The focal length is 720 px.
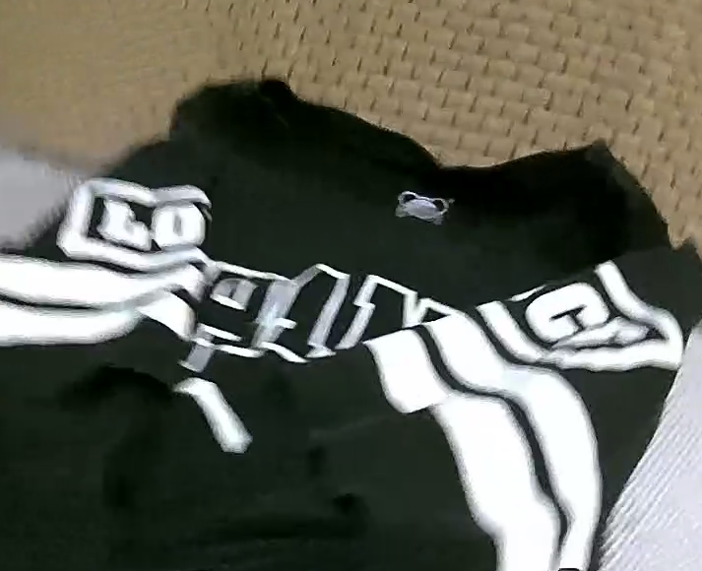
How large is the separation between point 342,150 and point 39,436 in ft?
0.76

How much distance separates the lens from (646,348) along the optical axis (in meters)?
0.28

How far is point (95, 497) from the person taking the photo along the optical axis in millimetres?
233

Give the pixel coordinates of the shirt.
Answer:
[235,459]

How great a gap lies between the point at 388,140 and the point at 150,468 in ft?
0.77

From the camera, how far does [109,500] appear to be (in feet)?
0.76

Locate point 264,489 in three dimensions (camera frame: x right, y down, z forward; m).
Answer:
(-0.030, 0.068, 0.244)

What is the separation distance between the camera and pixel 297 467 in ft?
0.83

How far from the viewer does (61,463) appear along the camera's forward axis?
0.25m

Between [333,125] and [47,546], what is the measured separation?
0.28 m

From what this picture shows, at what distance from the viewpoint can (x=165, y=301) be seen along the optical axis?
32.5 centimetres

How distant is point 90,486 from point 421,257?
0.649 ft

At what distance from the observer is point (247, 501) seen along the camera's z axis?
23.9 centimetres

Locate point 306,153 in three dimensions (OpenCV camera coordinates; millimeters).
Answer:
(-25, -74, 417)

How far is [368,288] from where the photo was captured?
0.35 m
